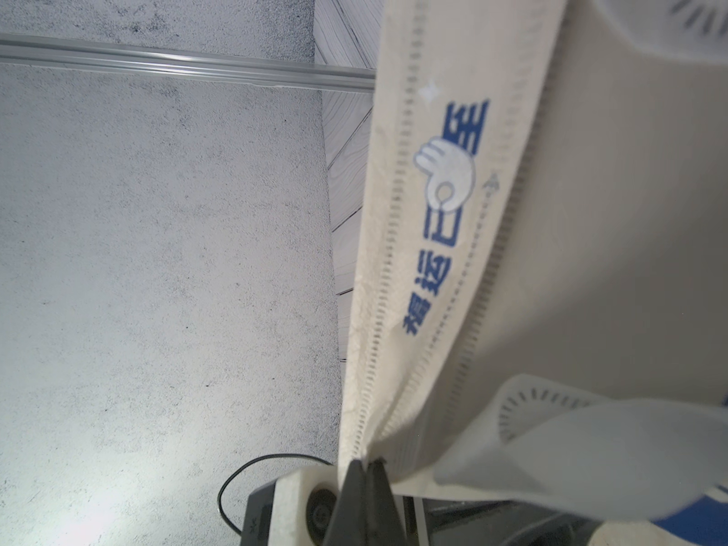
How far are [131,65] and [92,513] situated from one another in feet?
2.401

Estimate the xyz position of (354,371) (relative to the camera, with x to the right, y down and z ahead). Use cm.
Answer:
(-0.3, 2.8, 9.1)

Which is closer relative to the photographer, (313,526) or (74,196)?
(313,526)

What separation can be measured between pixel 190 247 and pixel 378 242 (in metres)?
0.606

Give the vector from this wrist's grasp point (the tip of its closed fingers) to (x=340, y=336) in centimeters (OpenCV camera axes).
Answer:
(-5.1, 6.9, 52.9)

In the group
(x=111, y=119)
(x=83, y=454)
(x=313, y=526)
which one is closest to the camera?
(x=313, y=526)

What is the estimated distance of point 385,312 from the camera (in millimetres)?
83

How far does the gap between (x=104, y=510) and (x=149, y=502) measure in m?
0.070

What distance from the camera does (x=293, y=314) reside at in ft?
1.994

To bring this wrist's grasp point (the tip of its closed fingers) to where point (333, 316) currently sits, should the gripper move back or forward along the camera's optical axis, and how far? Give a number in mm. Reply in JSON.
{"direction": "forward", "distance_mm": 530}

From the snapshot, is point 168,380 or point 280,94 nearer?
point 168,380

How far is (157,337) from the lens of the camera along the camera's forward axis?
0.555m

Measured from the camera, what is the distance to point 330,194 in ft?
2.112

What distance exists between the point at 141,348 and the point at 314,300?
31.7 centimetres

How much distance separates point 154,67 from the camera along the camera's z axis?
57.9 cm

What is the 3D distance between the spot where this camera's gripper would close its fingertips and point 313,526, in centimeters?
4.3

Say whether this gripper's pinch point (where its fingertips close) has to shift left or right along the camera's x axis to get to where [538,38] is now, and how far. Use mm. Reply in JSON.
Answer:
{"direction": "right", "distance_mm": 26}

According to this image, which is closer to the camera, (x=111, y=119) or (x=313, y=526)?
(x=313, y=526)

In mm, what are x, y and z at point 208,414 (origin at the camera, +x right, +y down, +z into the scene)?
(-289, 246, 558)

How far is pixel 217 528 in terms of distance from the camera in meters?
0.544

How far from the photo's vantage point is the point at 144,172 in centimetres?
58.1

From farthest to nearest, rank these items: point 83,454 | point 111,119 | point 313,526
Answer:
point 111,119 → point 83,454 → point 313,526

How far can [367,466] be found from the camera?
0.086 metres

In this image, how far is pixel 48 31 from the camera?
53.1cm

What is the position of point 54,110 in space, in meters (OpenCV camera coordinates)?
(-0.545, -0.265, 0.561)

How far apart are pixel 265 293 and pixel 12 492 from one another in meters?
0.496

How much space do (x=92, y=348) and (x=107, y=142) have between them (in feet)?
1.136
